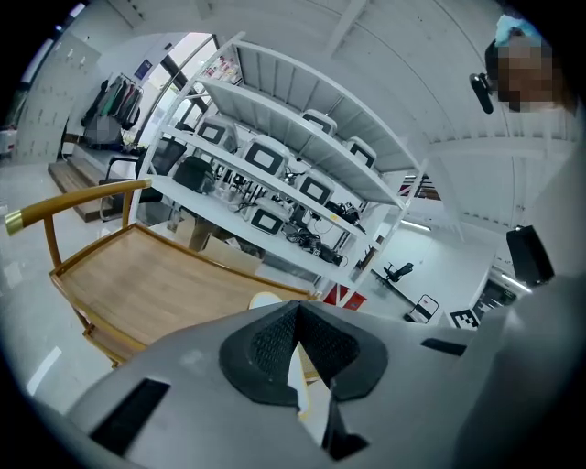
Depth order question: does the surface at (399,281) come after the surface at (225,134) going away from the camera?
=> Yep
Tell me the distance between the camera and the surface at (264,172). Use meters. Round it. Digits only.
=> 0.79
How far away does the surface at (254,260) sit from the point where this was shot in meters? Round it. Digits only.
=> 0.97
